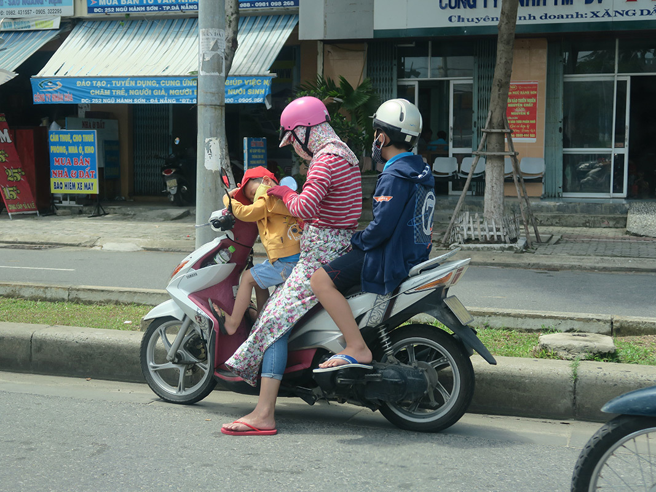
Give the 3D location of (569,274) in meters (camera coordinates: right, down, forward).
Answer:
(3.11, 0.37, 9.59)

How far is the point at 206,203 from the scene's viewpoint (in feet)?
18.6

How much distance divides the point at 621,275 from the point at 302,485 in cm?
731

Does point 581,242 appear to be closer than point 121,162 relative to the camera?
Yes

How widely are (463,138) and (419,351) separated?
484 inches

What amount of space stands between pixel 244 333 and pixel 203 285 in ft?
1.27

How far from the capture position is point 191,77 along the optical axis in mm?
14439

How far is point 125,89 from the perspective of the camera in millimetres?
14967

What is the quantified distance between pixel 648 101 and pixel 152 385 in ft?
47.7

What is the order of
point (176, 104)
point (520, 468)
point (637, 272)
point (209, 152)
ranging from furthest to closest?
point (176, 104) > point (637, 272) > point (209, 152) > point (520, 468)

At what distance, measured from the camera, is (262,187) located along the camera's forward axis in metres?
4.18

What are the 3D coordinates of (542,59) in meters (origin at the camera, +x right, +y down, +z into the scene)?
(4.25, -3.70, 14.72)

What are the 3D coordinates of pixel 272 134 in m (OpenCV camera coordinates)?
(-1.29, -2.58, 17.14)

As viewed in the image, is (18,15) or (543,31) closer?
(543,31)

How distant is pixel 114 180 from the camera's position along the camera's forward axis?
1785 centimetres

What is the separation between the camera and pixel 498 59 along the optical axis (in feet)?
35.8

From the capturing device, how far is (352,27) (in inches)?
584

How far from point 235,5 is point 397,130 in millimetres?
8403

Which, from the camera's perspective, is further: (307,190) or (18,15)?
(18,15)

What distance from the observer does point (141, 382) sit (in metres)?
5.08

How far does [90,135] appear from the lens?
49.9ft

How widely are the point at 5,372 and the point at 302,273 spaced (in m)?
2.64

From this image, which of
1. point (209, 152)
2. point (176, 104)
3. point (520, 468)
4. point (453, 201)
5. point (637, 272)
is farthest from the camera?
point (176, 104)
